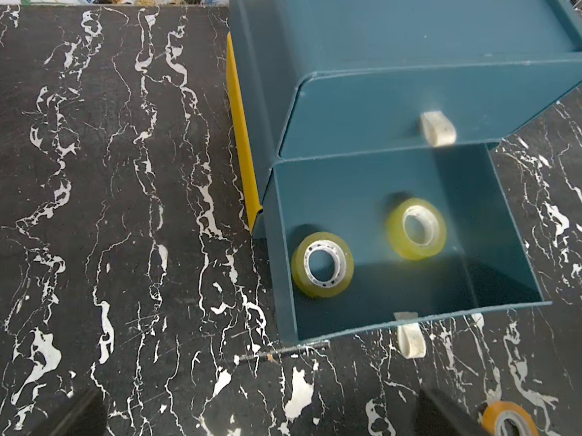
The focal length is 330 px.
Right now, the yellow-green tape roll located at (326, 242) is 191mm from the gripper tips.
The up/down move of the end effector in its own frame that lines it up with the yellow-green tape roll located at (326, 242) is 52mm down.
